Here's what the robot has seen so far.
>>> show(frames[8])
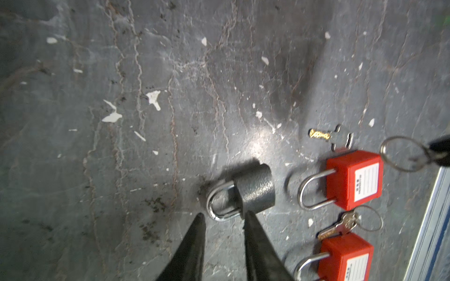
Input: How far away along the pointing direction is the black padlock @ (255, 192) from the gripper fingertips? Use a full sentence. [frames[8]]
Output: The fingertips would come level with the black padlock @ (255, 192) after a forward move of 0.021 m.
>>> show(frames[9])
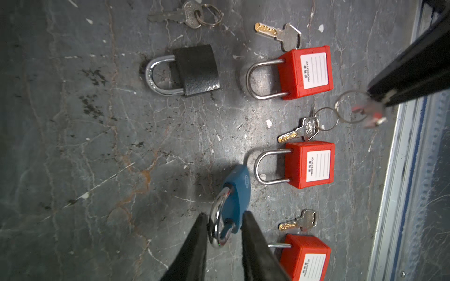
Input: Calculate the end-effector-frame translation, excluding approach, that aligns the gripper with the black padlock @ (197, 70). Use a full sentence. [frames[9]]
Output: The alignment correction needed for the black padlock @ (197, 70) in the end effector's frame is 0.018 m left and 0.074 m up.
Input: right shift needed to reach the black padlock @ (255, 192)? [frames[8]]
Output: Yes.
